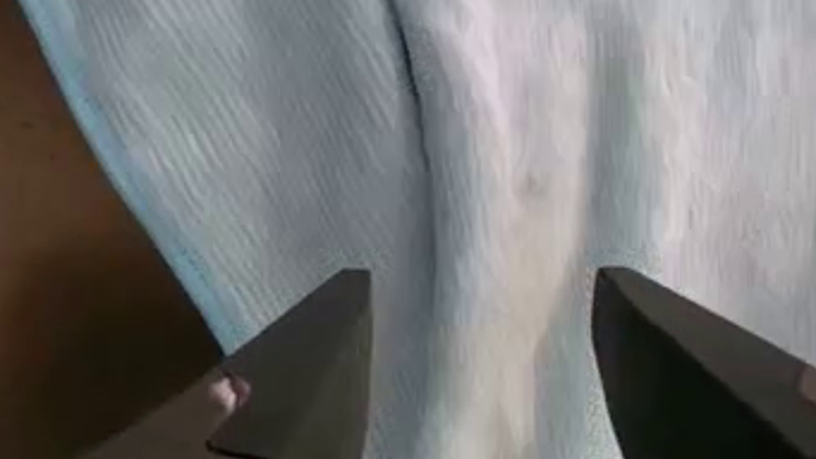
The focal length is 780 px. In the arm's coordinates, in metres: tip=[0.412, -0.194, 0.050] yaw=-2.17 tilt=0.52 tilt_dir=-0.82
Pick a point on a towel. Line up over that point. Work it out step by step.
Towel: at (510, 17)
Where the gripper would land: (451, 303)
Error right in the picture ≈ 0.013 m
Error up in the picture ≈ 0.059 m
Picture right, in the arm's axes = (cos(yaw), sin(yaw)) = (cos(-2.17), sin(-2.17)) = (-0.564, -0.826)
Picture up, in the arm's axes = (-sin(yaw), cos(yaw)) = (0.826, -0.564)
Move = error right × picture right + error up × picture up = 0.013 × (-0.564, -0.826) + 0.059 × (0.826, -0.564) = (0.041, -0.044) m
Goal = tip + move = (0.412, -0.194) + (0.041, -0.044) = (0.453, -0.238) m
Distance to move = √(0.041² + (-0.044)²) = 0.060 m
Lined up before moving (within 0.02 m)? 0.060 ≥ 0.02, so no
